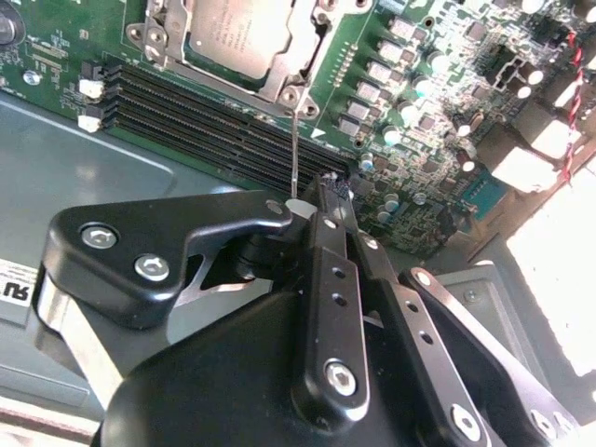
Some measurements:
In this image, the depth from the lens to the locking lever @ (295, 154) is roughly 20.5 cm.
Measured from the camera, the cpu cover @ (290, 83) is 18.4 cm away.
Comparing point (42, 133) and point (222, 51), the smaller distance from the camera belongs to point (222, 51).
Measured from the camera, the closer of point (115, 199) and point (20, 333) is point (20, 333).
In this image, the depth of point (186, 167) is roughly 22.5 cm.
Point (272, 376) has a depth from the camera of 6.6 cm.
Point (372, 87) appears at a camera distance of 17.7 cm.
